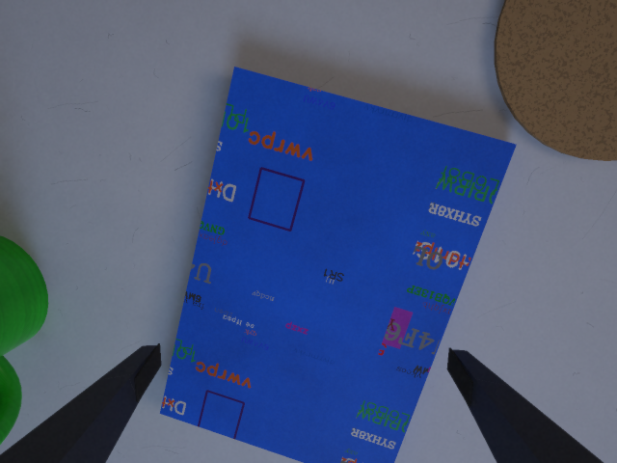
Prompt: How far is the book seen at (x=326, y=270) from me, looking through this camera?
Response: About 20.6 cm from the camera.

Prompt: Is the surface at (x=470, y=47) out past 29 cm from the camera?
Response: no

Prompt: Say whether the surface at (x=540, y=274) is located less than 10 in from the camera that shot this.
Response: yes

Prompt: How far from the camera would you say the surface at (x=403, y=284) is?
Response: Estimated at 20.3 cm.

